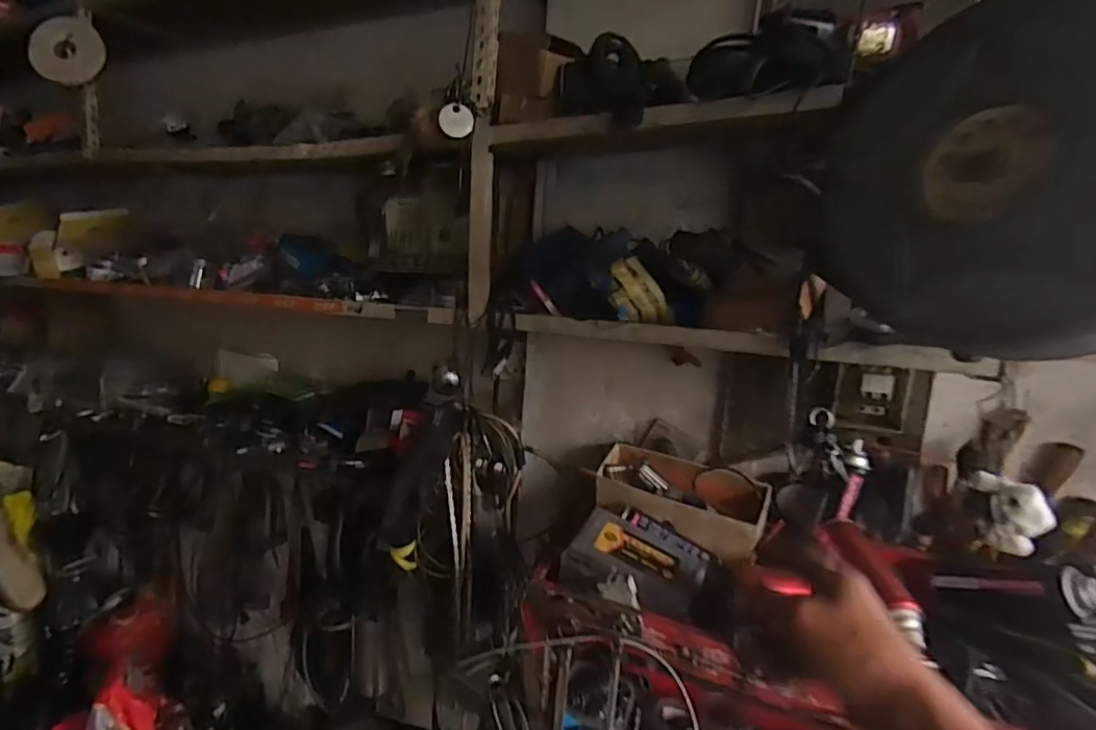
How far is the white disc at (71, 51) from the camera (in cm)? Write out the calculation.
Endpoints: (27, 51), (107, 51)
True size ≈ 18.1 cm
Apparent size = 107 - 27 = 80 px
Focal length ≈ 580 px
Distance from the camera = focal length · true size / apparent size = 580 · 18.1 / 80 = 131.2 cm
